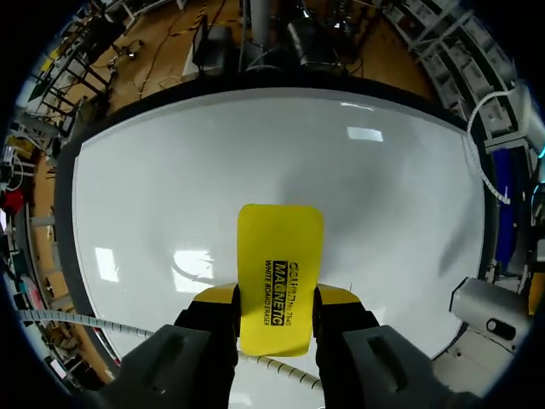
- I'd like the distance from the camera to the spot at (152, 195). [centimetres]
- Depth: 17.4 centimetres.
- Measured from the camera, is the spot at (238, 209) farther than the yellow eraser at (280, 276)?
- Yep
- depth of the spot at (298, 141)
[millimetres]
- About 183 millimetres from the camera.
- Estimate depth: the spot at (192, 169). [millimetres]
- Somewhere near 177 millimetres.
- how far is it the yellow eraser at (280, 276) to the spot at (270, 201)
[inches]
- They're about 3.8 inches apart.
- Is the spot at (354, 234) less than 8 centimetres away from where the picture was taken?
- Nope
